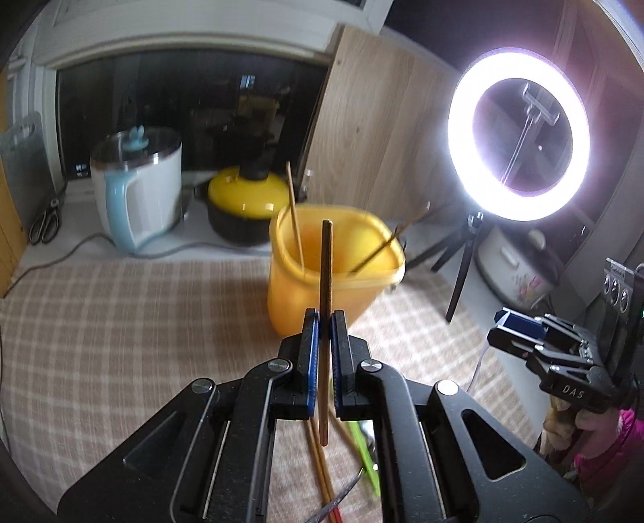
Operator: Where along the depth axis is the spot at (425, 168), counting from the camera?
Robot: 56.4 cm
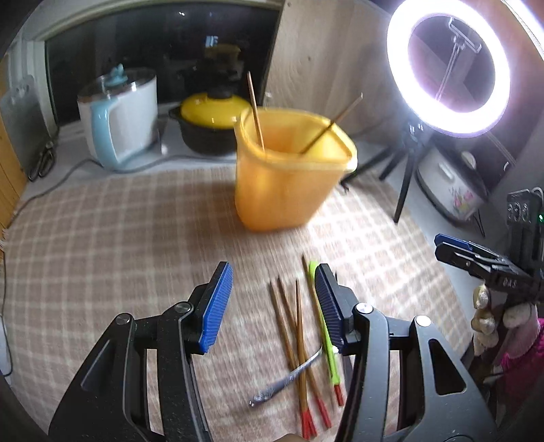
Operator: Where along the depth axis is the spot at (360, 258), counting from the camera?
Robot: 31.4 cm
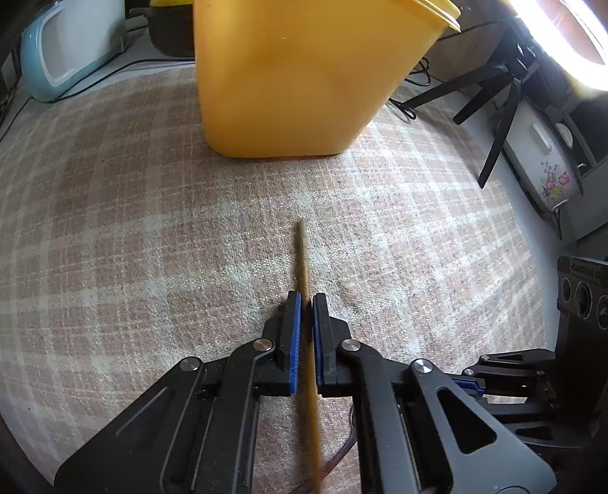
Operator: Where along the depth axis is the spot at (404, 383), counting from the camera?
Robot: 6.1 cm
